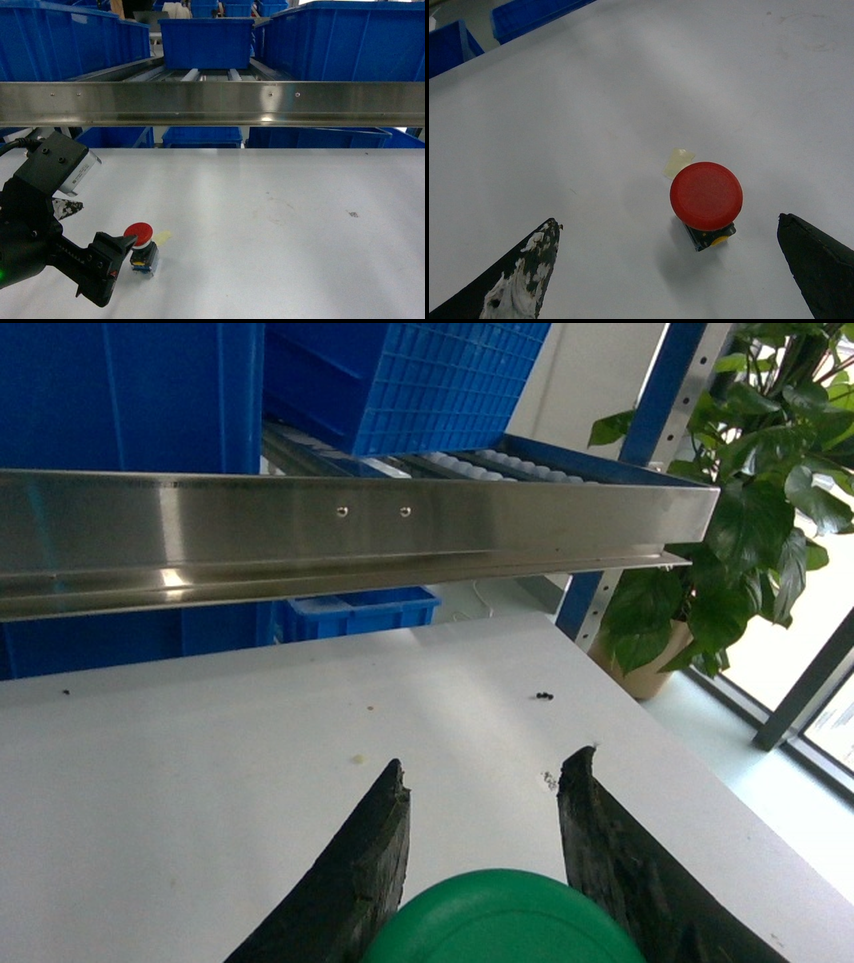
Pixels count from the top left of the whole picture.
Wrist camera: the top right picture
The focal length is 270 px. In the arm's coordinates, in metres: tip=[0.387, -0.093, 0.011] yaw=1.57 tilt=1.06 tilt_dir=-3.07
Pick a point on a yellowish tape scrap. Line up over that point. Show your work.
Yellowish tape scrap: pixel (678, 161)
Going straight down, the gripper lands at: (682, 268)
Error right in the image ≈ 0.004 m
Error up in the image ≈ 0.088 m
Image right, in the arm's axes = (cos(yaw), sin(yaw)) = (cos(1.57), sin(1.57)) = (0.001, 1.000)
Image up, in the arm's axes = (-sin(yaw), cos(yaw)) = (-1.000, 0.001)
Move = error right × image right + error up × image up = 0.004 × (0.001, 1.000) + 0.088 × (-1.000, 0.001) = (-0.088, 0.004) m
New position = tip + move = (0.387, -0.093) + (-0.088, 0.004) = (0.299, -0.089) m
Distance to move = √((-0.088)² + 0.004²) = 0.088 m
Lined up to begin with (within 0.02 m)? 0.088 ≥ 0.02, so no
